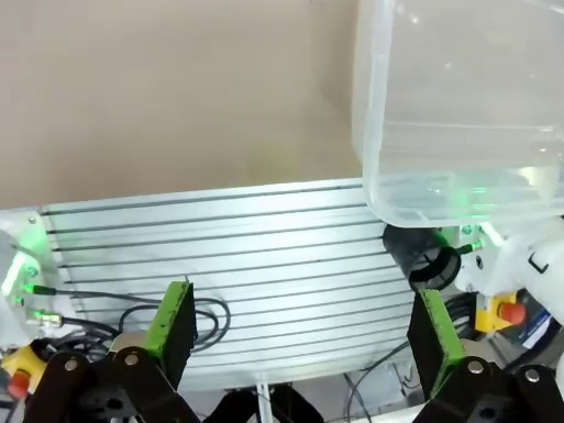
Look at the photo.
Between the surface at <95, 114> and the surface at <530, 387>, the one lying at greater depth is the surface at <95, 114>.
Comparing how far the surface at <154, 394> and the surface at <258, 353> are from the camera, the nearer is the surface at <154, 394>.
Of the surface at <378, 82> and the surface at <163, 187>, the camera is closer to the surface at <378, 82>.
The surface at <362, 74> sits thirty-one centimetres from the camera.
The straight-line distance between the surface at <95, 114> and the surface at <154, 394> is twenty-eight centimetres.
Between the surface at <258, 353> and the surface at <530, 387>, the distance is sixty-four centimetres.
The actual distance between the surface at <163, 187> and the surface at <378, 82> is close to twenty-one centimetres.
